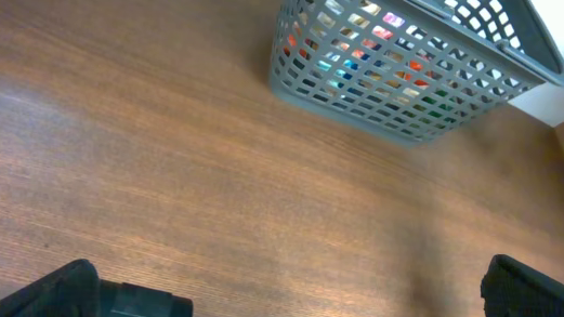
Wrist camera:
Can you tell how far the surface at (7, 115) is from the camera?

41.3 cm

I need to know if the surface at (250, 290) is closer than 60 cm to the camera. Return a boolean.

true

How far back from the lens is the surface at (421, 206)?

62.8 cm

